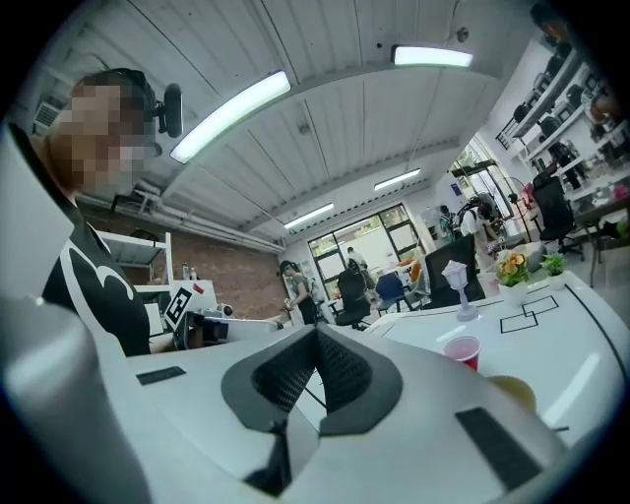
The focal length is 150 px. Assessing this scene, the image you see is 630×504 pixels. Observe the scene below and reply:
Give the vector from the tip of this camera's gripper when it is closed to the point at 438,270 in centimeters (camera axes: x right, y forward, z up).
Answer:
(93.0, 81.7, -8.0)

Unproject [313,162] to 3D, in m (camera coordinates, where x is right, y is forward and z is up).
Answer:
(-0.028, 2.263, 1.498)

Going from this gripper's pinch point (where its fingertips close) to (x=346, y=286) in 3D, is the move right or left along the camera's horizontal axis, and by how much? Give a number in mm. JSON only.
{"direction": "right", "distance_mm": 532}

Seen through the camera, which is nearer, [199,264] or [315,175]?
[199,264]

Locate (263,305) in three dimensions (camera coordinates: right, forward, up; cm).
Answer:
(-121.9, 328.0, -125.0)

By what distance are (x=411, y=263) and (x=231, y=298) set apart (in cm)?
370.0

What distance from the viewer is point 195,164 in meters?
1.192

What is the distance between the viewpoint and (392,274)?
218.4cm

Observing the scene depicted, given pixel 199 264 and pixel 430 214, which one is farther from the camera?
pixel 430 214

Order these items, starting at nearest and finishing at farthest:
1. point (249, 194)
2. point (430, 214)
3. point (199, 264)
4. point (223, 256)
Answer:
point (199, 264) → point (249, 194) → point (223, 256) → point (430, 214)

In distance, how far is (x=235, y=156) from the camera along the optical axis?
1613mm

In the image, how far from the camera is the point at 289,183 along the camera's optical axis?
8.397 feet

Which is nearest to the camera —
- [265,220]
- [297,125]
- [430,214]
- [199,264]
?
[297,125]

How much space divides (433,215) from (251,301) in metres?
5.302

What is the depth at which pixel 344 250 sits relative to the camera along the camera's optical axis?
14.233 feet

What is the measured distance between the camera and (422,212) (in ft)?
12.748

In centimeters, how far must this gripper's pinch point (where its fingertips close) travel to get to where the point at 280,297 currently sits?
427.4

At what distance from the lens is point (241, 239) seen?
10.166ft

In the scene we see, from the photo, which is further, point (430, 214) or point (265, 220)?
point (430, 214)

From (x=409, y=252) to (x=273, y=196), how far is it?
405.0 cm

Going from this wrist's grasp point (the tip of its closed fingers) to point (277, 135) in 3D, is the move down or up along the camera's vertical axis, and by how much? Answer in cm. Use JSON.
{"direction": "up", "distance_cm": 154.0}

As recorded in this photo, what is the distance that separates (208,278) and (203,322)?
2.679m

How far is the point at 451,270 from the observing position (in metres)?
0.354

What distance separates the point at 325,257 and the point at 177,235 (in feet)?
11.811

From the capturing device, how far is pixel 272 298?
146.07 inches

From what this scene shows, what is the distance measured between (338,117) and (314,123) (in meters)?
0.333

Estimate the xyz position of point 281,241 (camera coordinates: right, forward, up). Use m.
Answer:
(-1.088, 4.648, 0.345)
